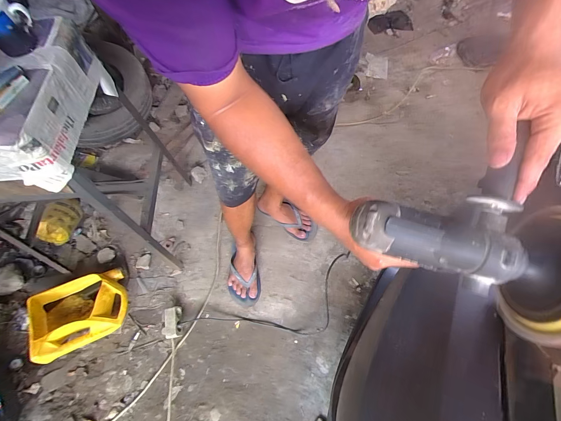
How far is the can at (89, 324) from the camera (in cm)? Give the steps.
Endpoints: (27, 335), (127, 294)
Real span ≈ 38.6 cm
Span in the image = √((127 - 27)² + (335 - 294)²) = 108 px
Focal length ≈ 280 px
Distance = focal length × real span / span in the image = 280 × 38.6 / 108 = 100.1 cm
